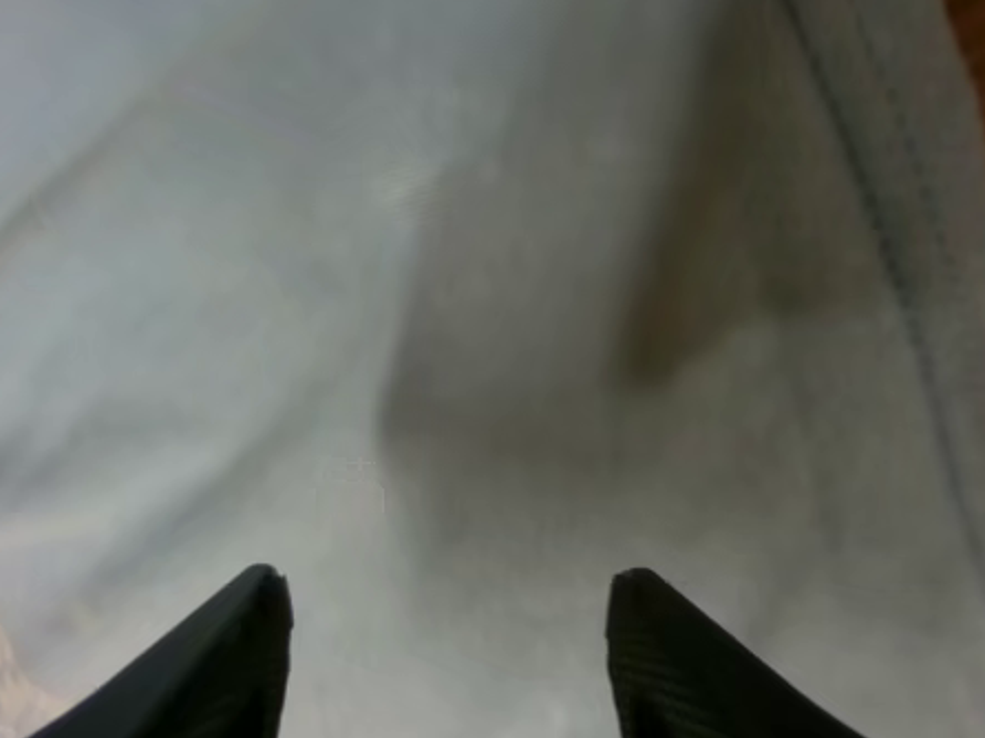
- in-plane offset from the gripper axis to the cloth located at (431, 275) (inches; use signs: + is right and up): (-0.1, 1.2)
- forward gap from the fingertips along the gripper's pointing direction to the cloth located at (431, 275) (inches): 1.6
